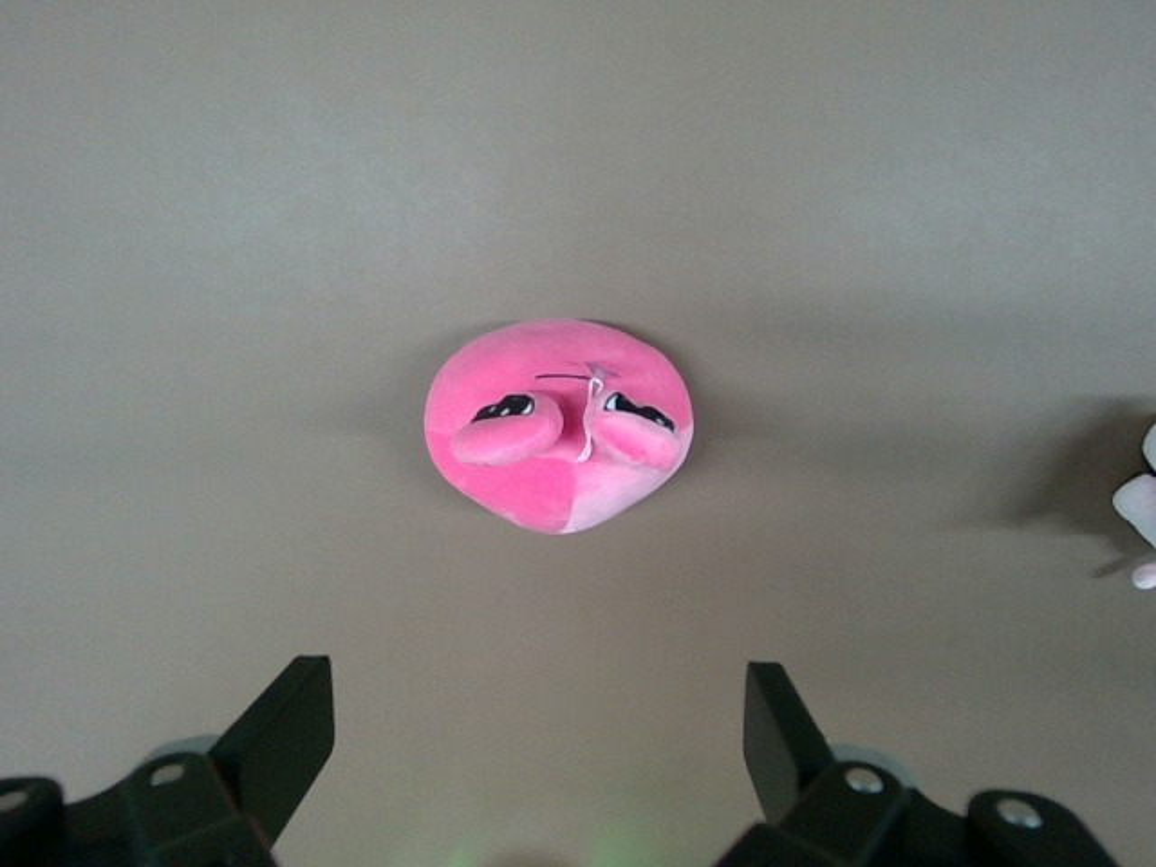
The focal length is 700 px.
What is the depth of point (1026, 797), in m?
0.10
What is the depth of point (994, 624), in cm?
59.5
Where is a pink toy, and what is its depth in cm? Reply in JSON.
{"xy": [560, 419], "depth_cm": 41.1}
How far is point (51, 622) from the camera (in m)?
0.62
